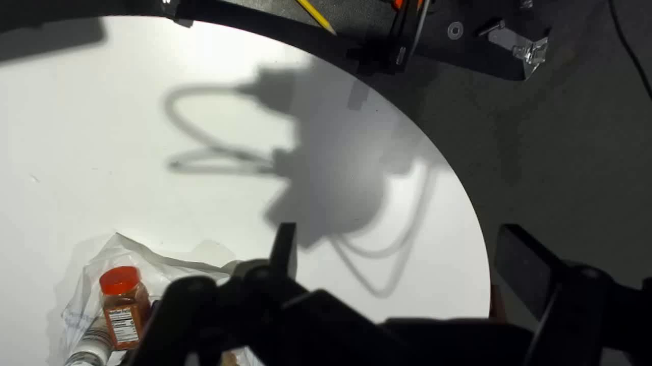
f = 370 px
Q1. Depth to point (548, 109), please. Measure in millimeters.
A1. Estimated at 1394 millimeters.

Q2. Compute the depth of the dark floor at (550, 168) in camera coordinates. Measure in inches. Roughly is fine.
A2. I'd say 58 inches.

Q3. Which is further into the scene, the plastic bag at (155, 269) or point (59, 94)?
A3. That would be the plastic bag at (155, 269).

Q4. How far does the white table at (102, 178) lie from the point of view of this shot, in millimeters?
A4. It's about 463 millimeters away.

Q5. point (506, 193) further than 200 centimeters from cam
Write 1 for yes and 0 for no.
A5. 0

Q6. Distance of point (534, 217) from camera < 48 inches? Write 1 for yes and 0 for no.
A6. 0

